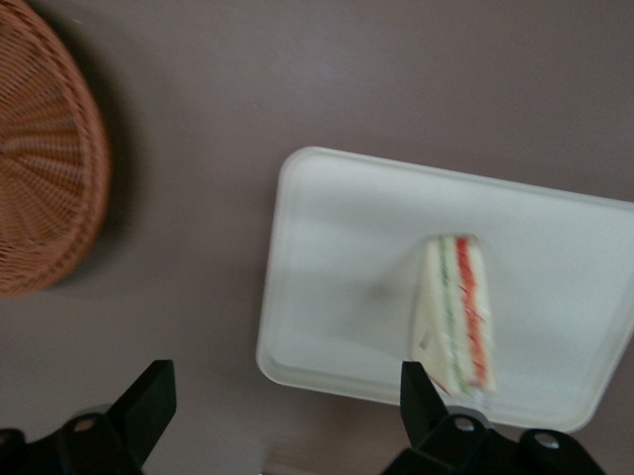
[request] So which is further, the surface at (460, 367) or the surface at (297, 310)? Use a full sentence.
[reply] From the camera's viewpoint, the farther of the surface at (460, 367) and the surface at (297, 310) is the surface at (297, 310).
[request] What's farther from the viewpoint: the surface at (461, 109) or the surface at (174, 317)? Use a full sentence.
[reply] Comparing the surface at (174, 317) and the surface at (461, 109), the more distant object is the surface at (174, 317).
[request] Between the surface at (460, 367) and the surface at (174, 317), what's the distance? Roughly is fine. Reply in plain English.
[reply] Straight-line distance, the surface at (460, 367) to the surface at (174, 317): 30 centimeters.
